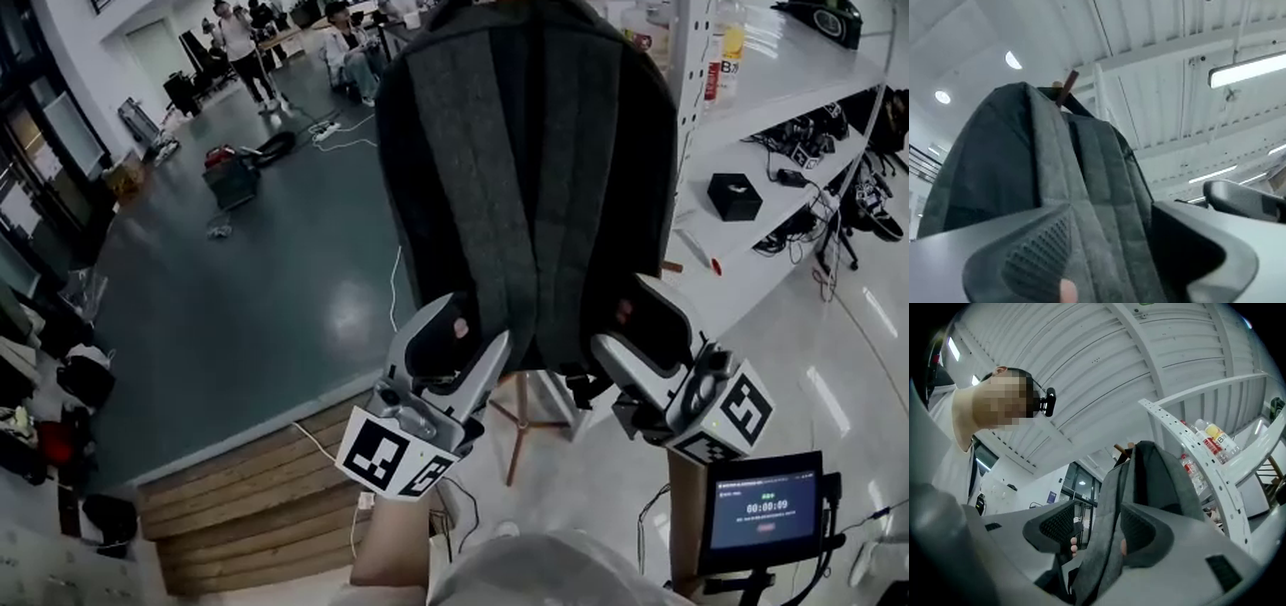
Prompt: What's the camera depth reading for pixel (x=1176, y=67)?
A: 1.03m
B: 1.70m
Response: B

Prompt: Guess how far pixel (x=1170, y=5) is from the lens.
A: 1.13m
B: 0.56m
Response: A

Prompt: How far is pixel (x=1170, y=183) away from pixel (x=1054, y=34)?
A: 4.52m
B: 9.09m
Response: A

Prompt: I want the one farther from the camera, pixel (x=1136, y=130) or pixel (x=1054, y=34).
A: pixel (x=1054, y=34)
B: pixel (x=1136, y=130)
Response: B

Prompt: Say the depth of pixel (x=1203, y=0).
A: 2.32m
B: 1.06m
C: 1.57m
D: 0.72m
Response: B

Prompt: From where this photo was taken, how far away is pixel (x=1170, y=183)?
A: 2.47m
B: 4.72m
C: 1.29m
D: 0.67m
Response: B

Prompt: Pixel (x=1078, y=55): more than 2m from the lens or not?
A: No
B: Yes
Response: A

